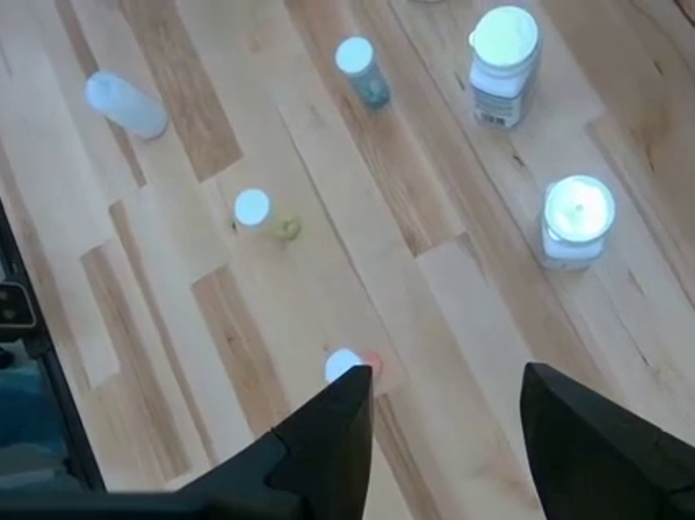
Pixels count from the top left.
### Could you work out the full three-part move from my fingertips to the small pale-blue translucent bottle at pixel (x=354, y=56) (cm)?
4.3 centimetres to the left / 8.5 centimetres up / 30.4 centimetres forward

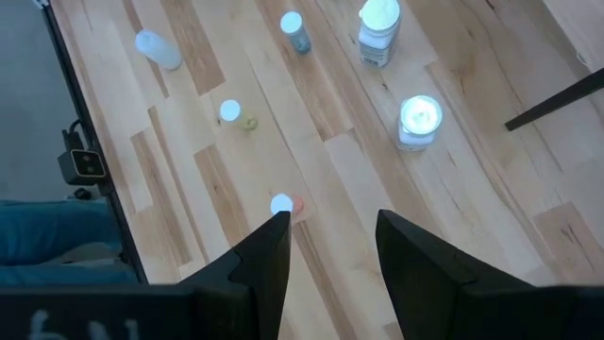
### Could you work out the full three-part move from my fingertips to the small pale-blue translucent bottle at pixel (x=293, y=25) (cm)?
2.7 centimetres to the left / 9.3 centimetres up / 30.2 centimetres forward

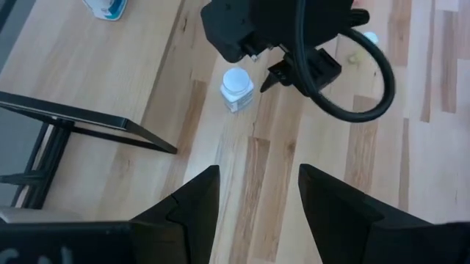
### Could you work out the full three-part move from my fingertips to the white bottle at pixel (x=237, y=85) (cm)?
1.1 centimetres to the left / 0.3 centimetres up / 26.1 centimetres forward

